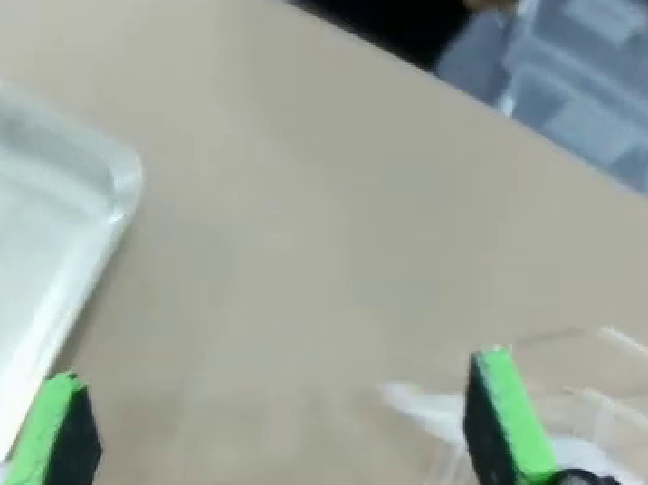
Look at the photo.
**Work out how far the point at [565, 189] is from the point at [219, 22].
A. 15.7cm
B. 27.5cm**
B

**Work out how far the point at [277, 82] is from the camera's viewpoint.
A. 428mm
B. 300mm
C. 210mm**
A

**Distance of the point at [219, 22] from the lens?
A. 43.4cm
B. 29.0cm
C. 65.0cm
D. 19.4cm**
A

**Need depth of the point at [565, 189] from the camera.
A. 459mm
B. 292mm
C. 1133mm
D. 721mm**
A

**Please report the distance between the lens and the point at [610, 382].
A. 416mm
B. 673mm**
A

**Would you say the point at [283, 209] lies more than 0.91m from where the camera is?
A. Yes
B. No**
B

